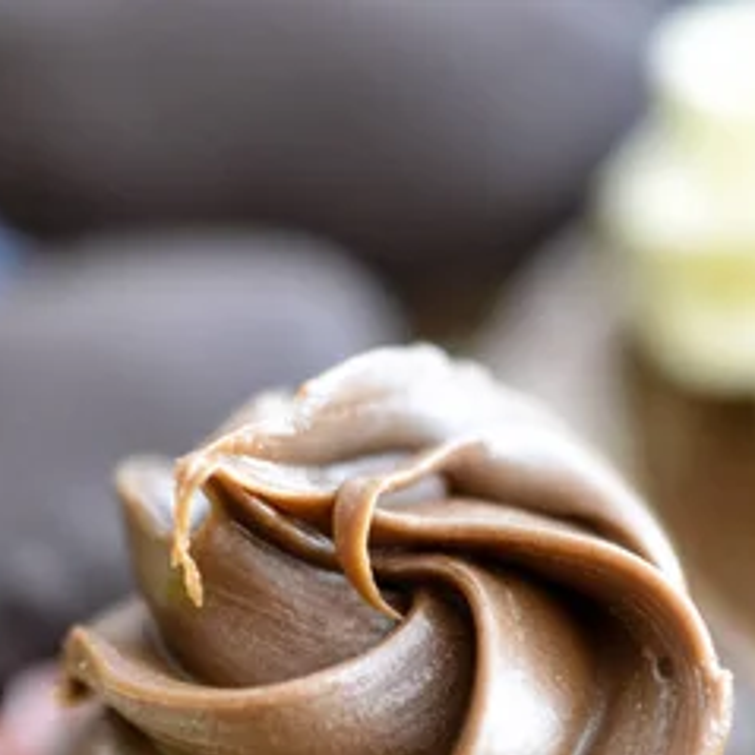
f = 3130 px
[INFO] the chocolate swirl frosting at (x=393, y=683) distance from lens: 125 millimeters
